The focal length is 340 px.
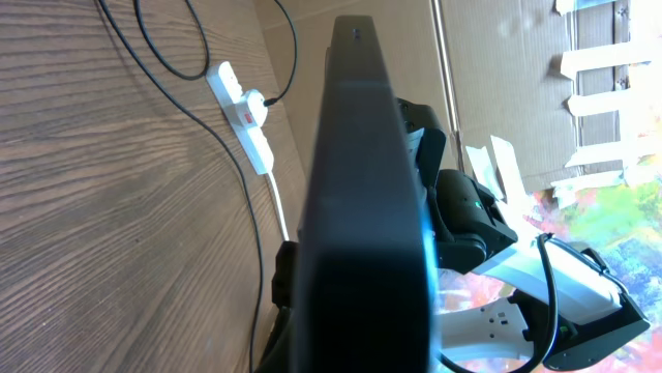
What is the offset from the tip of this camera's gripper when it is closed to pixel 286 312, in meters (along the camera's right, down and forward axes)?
(-0.078, 0.179, 0.476)

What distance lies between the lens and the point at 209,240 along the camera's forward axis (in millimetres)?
426

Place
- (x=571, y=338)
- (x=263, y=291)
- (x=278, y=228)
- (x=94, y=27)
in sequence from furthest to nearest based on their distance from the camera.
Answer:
(x=278, y=228)
(x=263, y=291)
(x=571, y=338)
(x=94, y=27)

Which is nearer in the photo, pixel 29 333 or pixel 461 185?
pixel 29 333

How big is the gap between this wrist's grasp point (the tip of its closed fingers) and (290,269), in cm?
13.0

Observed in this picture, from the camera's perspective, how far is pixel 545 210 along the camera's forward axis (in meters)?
0.935

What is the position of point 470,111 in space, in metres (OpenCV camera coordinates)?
(0.360, -0.198, 0.874)

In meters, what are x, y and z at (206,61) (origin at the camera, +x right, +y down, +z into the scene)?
(-0.198, -0.198, 0.526)

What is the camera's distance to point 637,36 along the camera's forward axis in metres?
0.782

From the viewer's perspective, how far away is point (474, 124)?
0.884 m

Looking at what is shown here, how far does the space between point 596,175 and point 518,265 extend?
0.826m

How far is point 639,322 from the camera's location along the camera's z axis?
330mm

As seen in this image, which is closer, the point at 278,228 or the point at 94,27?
the point at 94,27

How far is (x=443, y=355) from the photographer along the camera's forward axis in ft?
1.336

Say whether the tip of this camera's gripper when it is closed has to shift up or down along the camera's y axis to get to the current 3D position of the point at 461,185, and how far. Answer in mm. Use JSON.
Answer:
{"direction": "up", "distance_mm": 35}

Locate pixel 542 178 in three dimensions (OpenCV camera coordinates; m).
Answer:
(0.574, -0.023, 0.910)

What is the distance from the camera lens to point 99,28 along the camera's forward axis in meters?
0.323

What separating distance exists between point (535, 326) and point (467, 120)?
2.001ft

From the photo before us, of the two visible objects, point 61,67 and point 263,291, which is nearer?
point 61,67

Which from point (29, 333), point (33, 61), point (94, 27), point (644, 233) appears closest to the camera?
point (29, 333)

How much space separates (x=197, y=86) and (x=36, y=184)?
28.6 cm

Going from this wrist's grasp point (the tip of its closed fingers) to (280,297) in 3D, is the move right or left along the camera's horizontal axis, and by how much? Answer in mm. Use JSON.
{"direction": "left", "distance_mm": 34}

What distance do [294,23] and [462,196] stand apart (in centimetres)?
75.2

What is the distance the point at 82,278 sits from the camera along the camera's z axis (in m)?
0.250

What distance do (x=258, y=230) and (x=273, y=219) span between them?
8.3 cm

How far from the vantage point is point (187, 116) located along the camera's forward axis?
441mm

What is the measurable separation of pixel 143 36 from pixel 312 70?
548 mm
